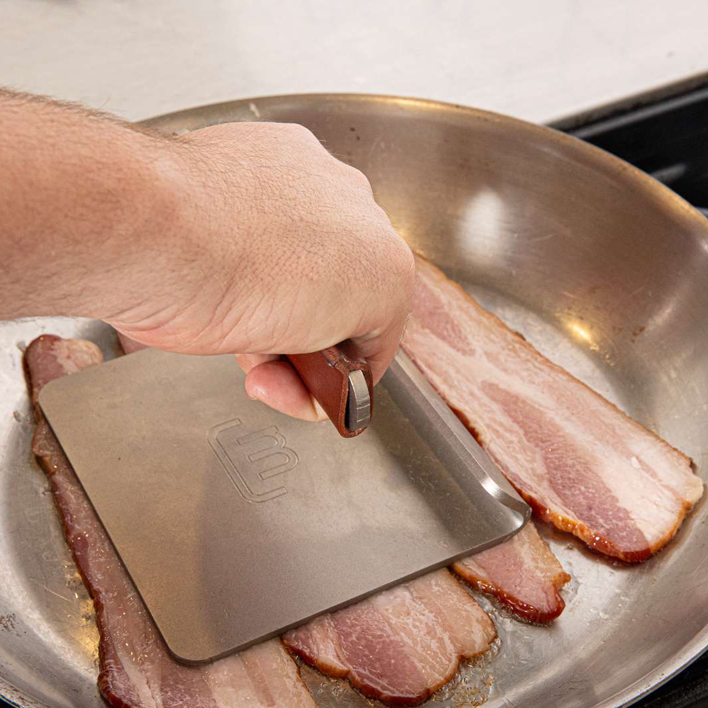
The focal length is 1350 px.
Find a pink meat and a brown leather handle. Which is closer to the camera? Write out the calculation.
Pink meat: at (550, 426), depth ≈ 55.3 cm
Brown leather handle: at (332, 382), depth ≈ 46.2 cm
Comparison: 46.2 < 55.3
Answer: brown leather handle
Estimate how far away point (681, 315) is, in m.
0.569
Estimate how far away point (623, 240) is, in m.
0.594
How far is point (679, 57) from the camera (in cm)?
73.2
